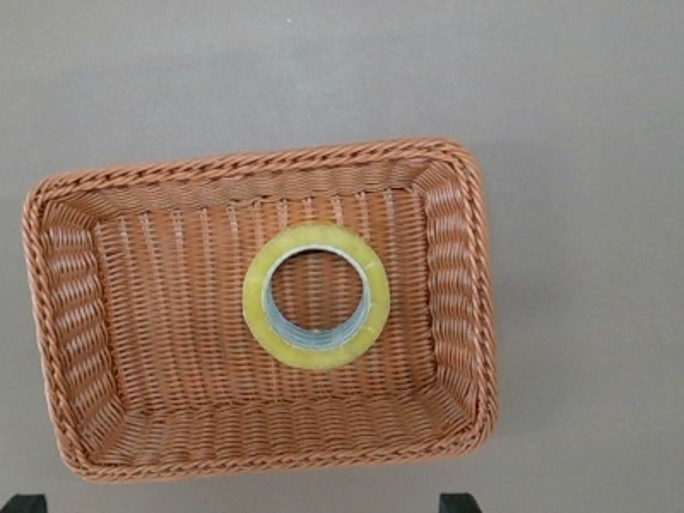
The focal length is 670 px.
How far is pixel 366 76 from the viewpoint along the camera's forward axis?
21.09 inches

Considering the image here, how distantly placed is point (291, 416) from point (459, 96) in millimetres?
295

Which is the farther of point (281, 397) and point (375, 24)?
point (281, 397)

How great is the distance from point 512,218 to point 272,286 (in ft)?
0.671

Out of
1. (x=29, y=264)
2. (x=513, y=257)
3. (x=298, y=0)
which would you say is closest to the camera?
(x=29, y=264)

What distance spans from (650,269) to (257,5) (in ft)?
1.266

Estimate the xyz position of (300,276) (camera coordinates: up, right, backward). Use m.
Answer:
(-0.016, -0.036, -0.551)

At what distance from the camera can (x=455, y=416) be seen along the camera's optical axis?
533 millimetres

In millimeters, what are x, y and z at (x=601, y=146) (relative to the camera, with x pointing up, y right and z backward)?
(89, 208, -551)

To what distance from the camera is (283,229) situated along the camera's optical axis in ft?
1.789

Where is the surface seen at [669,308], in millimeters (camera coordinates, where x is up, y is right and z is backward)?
(-43, 270, -571)

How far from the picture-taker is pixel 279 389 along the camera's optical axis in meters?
0.563

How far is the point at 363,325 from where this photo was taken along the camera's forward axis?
1.679 ft

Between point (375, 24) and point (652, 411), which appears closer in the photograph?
point (375, 24)

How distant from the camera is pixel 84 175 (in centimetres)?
48.1

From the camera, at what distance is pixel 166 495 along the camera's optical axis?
56.9cm

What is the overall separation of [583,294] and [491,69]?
0.658ft

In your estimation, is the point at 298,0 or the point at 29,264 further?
the point at 298,0

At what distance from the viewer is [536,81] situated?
54.2 centimetres

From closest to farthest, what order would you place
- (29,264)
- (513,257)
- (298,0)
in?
(29,264) < (298,0) < (513,257)

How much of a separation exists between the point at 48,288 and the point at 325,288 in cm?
21.9

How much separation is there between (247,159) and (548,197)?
24.8 cm

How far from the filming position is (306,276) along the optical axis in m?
0.551
